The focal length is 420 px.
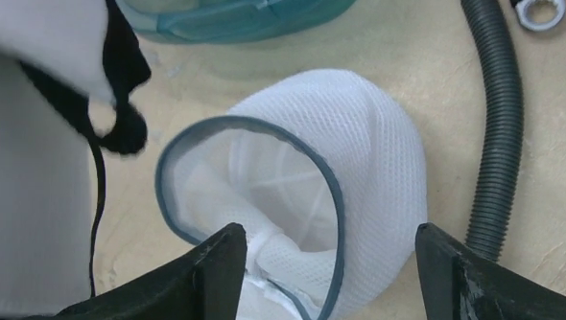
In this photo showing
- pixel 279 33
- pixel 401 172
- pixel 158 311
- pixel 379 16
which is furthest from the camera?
pixel 279 33

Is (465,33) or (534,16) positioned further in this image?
(465,33)

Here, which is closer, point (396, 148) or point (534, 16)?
point (396, 148)

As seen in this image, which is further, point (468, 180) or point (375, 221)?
point (468, 180)

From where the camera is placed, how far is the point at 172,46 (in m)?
0.463

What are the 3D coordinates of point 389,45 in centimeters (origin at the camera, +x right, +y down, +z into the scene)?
(8.7, -9.4, 34.0)

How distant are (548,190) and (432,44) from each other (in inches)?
5.55

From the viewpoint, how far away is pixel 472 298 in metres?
0.084

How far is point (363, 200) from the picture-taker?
22.3cm

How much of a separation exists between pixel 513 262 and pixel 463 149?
85 mm

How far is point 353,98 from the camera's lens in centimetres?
25.4

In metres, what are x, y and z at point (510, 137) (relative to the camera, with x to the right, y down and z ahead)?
(0.148, -0.015, 0.256)

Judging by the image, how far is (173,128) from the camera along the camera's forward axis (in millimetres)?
434

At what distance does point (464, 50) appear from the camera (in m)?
0.308

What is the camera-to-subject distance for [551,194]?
0.254 m

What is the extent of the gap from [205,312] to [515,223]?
236 millimetres

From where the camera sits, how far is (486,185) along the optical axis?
25.5 cm

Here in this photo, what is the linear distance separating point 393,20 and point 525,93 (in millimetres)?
122

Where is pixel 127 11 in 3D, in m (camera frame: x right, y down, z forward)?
(-0.128, -0.123, 0.373)

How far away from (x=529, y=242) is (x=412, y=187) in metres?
0.091

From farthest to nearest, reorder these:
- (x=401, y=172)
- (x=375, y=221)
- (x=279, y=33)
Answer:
1. (x=279, y=33)
2. (x=401, y=172)
3. (x=375, y=221)

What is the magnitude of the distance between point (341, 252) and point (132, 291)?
0.135 metres

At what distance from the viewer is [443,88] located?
30.8cm
